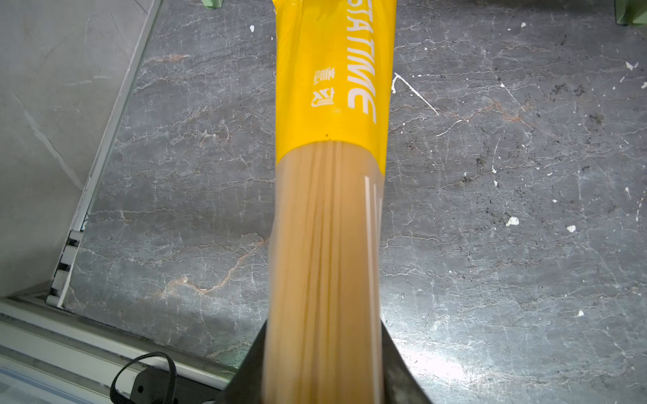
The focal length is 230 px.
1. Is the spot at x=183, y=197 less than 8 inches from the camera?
no
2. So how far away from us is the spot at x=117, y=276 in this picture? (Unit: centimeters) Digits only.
26.2
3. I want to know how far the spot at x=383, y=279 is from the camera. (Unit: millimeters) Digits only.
230
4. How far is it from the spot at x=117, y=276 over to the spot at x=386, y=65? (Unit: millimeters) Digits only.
343
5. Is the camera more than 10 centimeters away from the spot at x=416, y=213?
yes
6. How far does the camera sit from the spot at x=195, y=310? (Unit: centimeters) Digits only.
24.5
